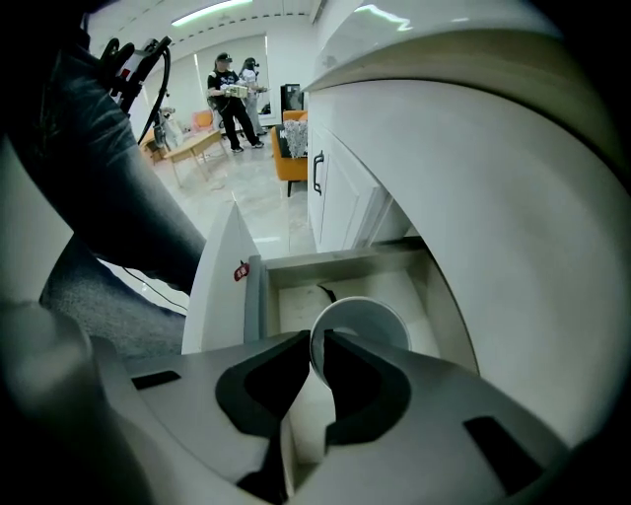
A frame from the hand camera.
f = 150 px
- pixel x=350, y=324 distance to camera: 13 centimetres
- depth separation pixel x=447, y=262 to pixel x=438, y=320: 9 centimetres
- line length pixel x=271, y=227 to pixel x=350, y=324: 99 centimetres
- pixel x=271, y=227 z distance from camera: 101 centimetres
